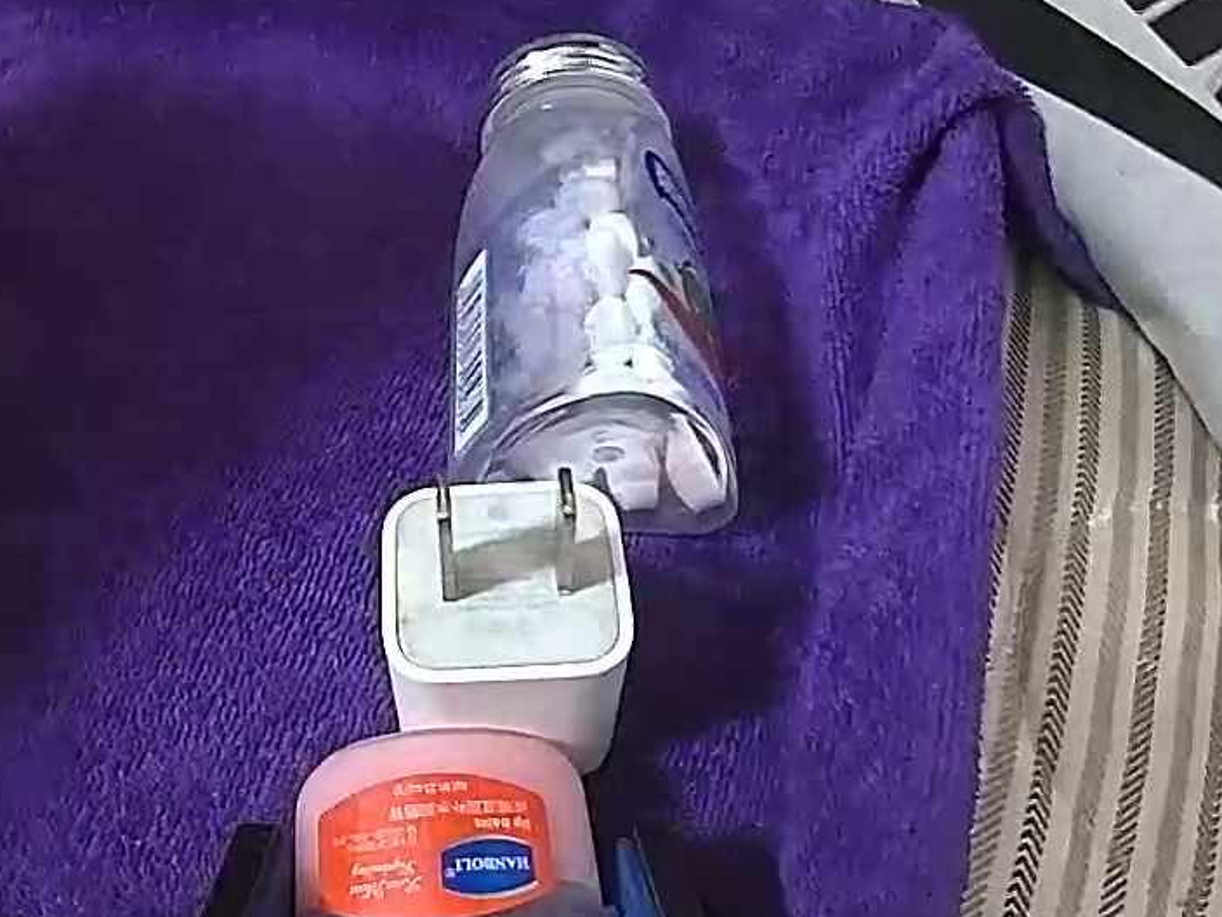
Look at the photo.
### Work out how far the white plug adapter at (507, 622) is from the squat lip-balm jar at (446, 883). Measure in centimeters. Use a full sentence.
distance from the white plug adapter at (507, 622) to the squat lip-balm jar at (446, 883) is roughly 3 centimeters

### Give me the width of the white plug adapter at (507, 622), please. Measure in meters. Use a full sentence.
The span of the white plug adapter at (507, 622) from edge to edge is 0.03 meters.

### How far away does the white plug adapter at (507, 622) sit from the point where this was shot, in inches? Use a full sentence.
The white plug adapter at (507, 622) is at a depth of 5 inches.

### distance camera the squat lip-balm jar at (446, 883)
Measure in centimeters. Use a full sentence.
From where the picture was taken, the squat lip-balm jar at (446, 883) is about 10 centimeters away.

